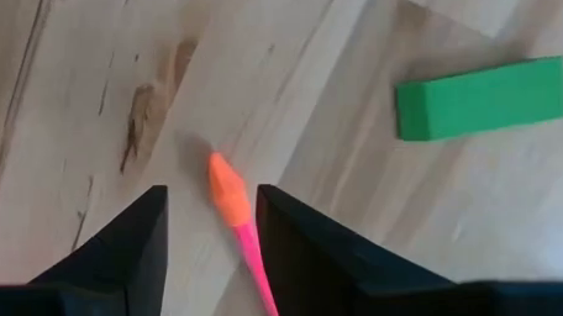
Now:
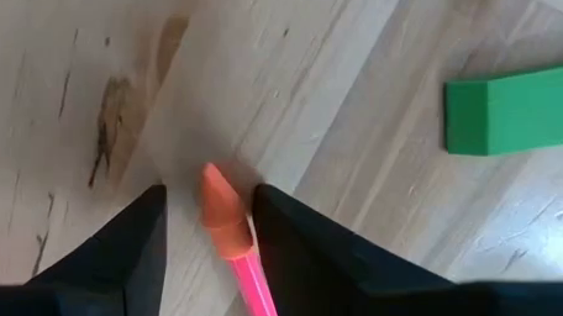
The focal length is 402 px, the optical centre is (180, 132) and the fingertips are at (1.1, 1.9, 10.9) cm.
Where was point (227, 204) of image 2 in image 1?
[229, 181]
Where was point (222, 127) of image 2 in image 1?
[225, 122]
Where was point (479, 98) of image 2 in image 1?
[420, 95]
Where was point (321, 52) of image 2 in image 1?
[299, 63]
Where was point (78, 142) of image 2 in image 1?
[112, 136]
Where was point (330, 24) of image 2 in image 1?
[305, 42]
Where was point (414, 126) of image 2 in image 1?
[374, 121]
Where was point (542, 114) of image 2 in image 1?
[469, 107]
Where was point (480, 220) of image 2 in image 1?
[432, 196]
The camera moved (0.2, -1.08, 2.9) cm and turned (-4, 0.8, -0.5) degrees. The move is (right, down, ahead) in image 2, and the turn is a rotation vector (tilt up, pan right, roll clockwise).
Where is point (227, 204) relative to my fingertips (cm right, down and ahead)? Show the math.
Match in image 1: (229, 181)
Lens distortion: small
Corrected for the turn = (229, 181) rotated by (4, -0.8, 0.5) degrees = (223, 153)
Parallax in y = 153 − 204 = -51 px
Pixels from centre = 153 − 132 = 21 px
Depth = (focal length × move down − pixels from centre × move ahead) / parallax = (402 × (-1.08) − 21 × 2.9) / (-51) = (-434.16 − 60.9) / (-51) = -495.06 / (-51) = 9.7 cm
Right of the camera = (x − centre x) × depth / focal length = (227 − 180) × 9.7 / 402 = 1.1 cm
Down from the camera = (y − centre y) × depth / focal length = (204 − 132) × 9.7 / 402 = 1.7 cm
From the fingertips = (right, down, depth) − fingertips = (1.1, 1.7, 9.7) − (1.1, 1.9, 10.9) = (0.0, -0.2, -1.2) cm
Would the fingertips close on that exact spot? yes
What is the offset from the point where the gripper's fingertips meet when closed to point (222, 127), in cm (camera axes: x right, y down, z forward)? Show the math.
Match in image 1: (225, 122)
Lens distortion: small
Corrected for the turn = (225, 122) rotated by (4, -0.8, 0.5) degrees = (220, 94)
Parallax in y = 94 − 127 = -33 px
Pixels from centre = 94 − 132 = -38 px
Depth = (focal length × move down − pixels from centre × move ahead) / parallax = (402 × (-1.08) − (-38) × 2.9) / (-33) = (-434.16 − (-110.2)) / (-33) = -323.96 / (-33) = 9.8 cm
Right of the camera = (x − centre x) × depth / focal length = (222 − 180) × 9.8 / 402 = 1.0 cm
Down from the camera = (y − centre y) × depth / focal length = (127 − 132) × 9.8 / 402 = -0.1 cm
From the fingertips = (right, down, depth) − fingertips = (1.0, -0.1, 9.8) − (1.1, 1.9, 10.9) = (-0.1, -2.0, -1.1) cm
Would the fingertips close on that exact spot? no
